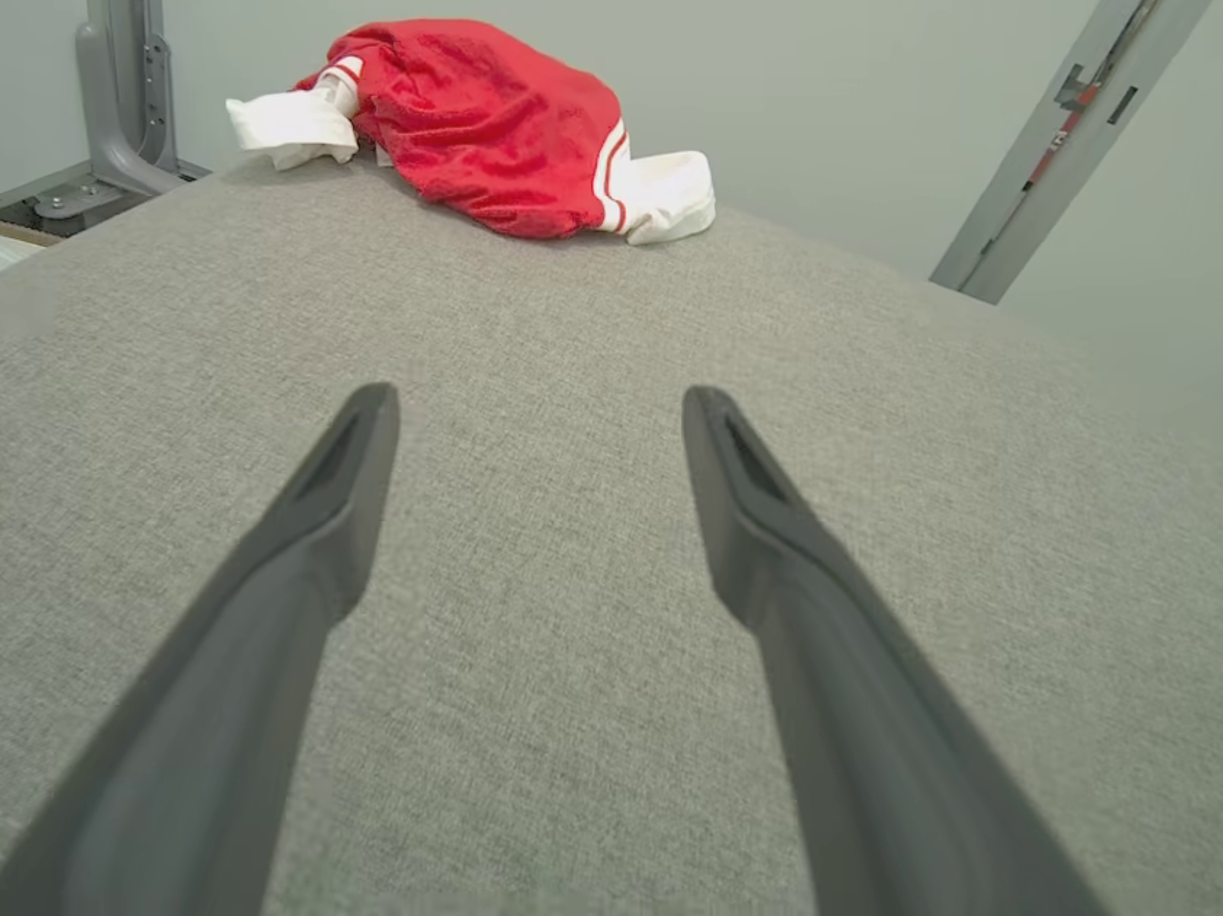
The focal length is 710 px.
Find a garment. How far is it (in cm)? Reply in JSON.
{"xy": [496, 127], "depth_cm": 38.9}
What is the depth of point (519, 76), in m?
0.393
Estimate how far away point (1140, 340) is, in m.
0.719
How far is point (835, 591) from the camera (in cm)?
7.2
